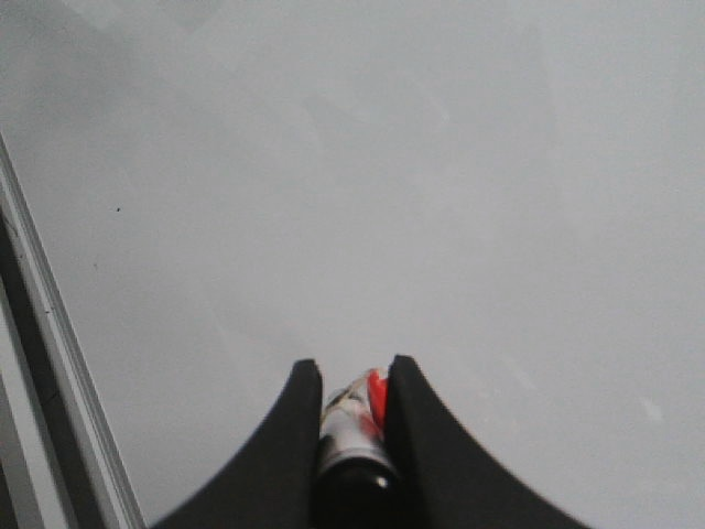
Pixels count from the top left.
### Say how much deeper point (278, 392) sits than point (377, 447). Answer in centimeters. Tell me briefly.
16.3 centimeters behind.

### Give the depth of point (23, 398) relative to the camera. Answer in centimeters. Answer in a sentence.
I'd say 32.6 centimeters.

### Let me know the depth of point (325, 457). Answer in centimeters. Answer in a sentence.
It's 8.4 centimeters away.

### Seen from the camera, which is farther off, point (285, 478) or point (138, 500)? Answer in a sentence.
My answer is point (138, 500).

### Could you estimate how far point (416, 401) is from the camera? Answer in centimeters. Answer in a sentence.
It's 9.2 centimeters away.

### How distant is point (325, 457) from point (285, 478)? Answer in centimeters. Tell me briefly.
Somewhere around 1.4 centimeters.

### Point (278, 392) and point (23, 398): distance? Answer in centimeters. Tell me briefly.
approx 18.0 centimeters

